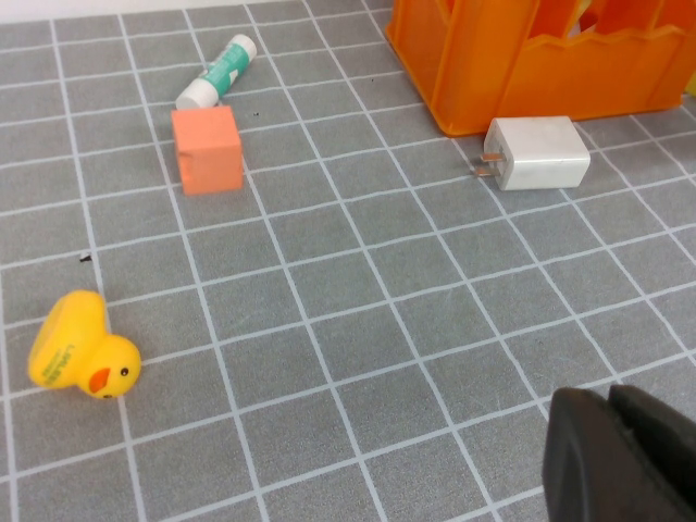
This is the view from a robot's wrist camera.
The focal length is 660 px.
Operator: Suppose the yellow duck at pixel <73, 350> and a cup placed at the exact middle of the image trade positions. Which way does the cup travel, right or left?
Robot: left
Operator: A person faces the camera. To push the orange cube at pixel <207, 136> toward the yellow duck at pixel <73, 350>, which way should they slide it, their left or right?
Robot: right
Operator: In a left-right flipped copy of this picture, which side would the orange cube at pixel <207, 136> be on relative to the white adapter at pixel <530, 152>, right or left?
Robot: right
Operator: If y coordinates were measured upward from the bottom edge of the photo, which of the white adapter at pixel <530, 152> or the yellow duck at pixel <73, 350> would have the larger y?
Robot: the white adapter
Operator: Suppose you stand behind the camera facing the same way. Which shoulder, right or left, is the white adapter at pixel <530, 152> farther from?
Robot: left
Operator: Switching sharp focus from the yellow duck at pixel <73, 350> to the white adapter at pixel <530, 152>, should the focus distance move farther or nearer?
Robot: farther
